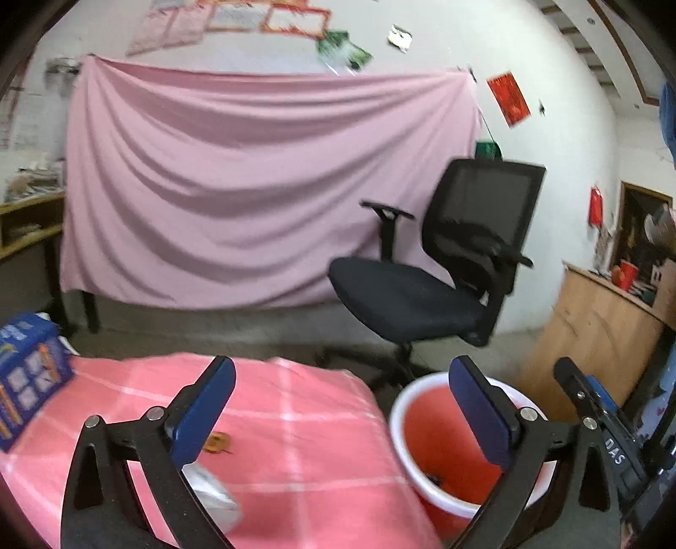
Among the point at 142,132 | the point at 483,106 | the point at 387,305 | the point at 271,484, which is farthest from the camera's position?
the point at 483,106

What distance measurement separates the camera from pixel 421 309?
0.587 metres

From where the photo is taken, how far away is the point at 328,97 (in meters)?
0.816

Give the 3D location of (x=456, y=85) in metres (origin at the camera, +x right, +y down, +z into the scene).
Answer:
(0.584, -0.986, 0.899)

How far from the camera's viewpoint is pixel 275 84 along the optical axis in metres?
0.747

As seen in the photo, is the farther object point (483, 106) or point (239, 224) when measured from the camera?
point (483, 106)

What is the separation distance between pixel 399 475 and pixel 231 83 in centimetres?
117.4

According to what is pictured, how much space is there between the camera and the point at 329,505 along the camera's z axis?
0.163 m

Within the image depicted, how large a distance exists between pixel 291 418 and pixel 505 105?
1790 millimetres

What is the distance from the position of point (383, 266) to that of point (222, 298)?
0.638 metres

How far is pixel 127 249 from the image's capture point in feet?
2.526

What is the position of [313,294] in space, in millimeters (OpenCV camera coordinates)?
(-105, 38, 1081)

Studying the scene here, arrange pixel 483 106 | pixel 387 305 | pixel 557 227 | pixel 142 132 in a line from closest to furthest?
pixel 387 305, pixel 142 132, pixel 483 106, pixel 557 227

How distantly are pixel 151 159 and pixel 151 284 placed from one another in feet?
1.608

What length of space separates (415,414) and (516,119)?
1734 mm

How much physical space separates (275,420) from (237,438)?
5.2cm

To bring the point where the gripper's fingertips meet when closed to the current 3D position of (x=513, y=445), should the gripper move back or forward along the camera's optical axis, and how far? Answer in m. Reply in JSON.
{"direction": "back", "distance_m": 0.078}

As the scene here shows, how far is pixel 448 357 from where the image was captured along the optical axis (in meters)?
1.304

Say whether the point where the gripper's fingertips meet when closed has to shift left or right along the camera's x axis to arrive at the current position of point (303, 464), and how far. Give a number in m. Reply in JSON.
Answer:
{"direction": "left", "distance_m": 0.034}

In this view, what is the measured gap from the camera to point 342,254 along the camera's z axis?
1.041 meters

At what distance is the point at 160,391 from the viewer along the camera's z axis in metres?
0.245

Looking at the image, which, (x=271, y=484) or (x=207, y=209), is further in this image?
(x=207, y=209)

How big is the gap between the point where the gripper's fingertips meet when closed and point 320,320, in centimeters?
109.9

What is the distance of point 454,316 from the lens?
586 millimetres

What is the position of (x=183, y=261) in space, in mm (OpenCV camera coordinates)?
(-603, -93, 875)

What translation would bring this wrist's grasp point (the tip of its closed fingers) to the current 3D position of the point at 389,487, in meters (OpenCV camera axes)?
(0.049, 0.160, 0.060)

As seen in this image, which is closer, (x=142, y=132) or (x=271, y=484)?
(x=271, y=484)
